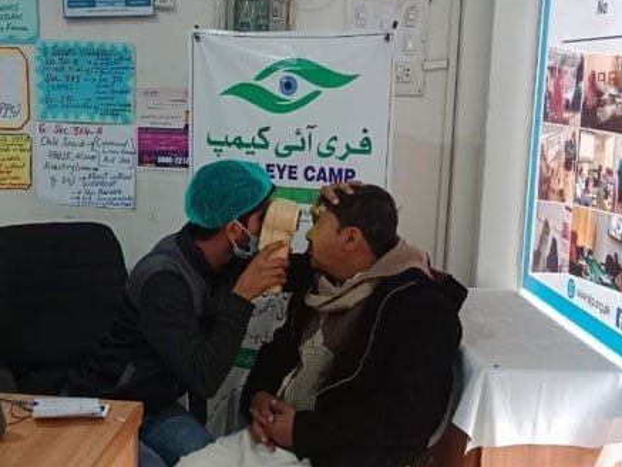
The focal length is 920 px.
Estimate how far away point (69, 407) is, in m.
1.90
